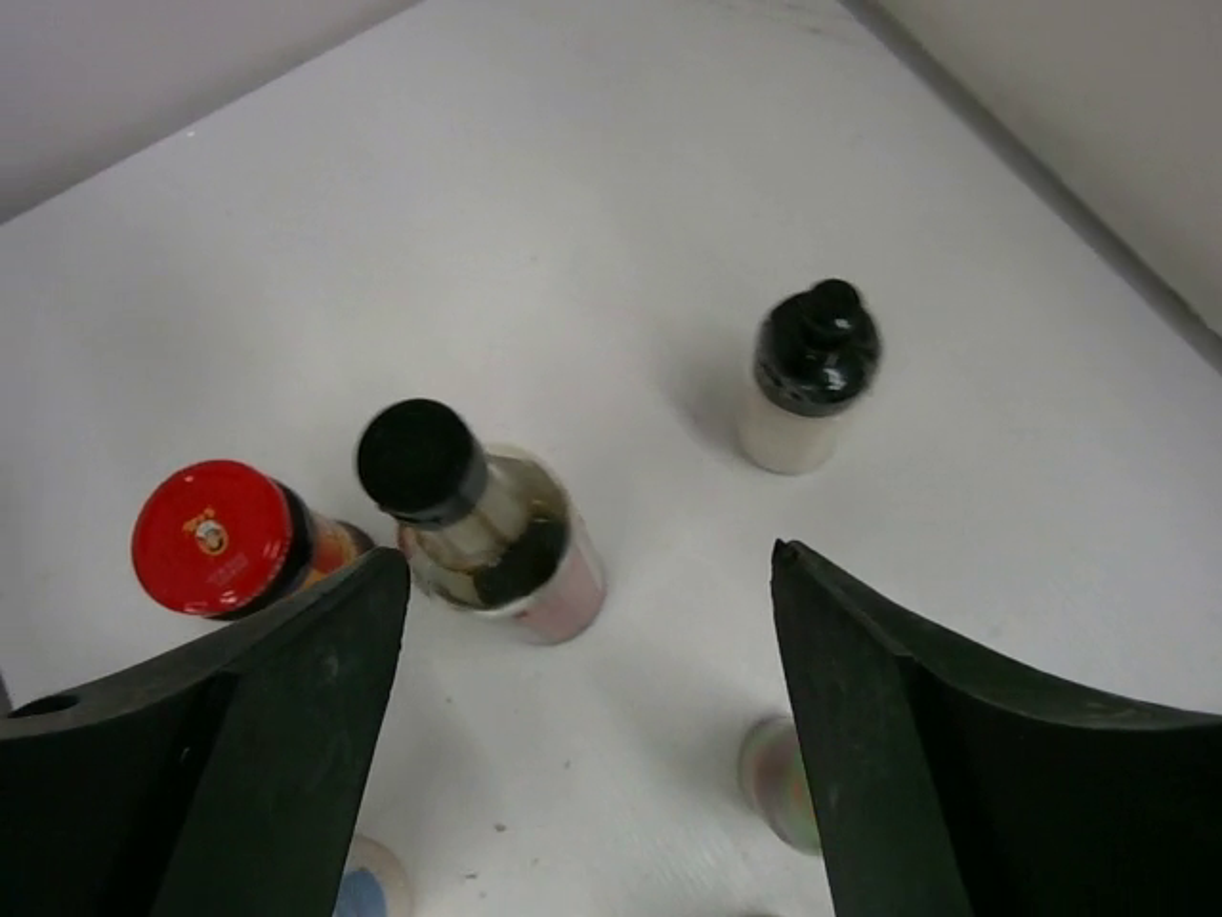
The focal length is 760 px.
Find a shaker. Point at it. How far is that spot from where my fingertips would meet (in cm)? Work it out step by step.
Where the fingertips would meet: pixel (588, 561), depth ≈ 14.9 cm
Shaker: pixel (816, 344), depth ≈ 33.1 cm
Ahead = object depth - fingertip depth = 33.1 - 14.9 = 18.2 cm
Right of the fingertips ≈ 9.4 cm
Down from the fingertips ≈ -7.1 cm
Straight-line distance = √(ahead² + right² + down²) = √(18.2² + 9.4² + (-7.1)²) = 21.7 cm
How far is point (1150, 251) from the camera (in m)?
0.47
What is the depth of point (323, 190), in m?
0.52
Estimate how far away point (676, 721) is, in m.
0.40
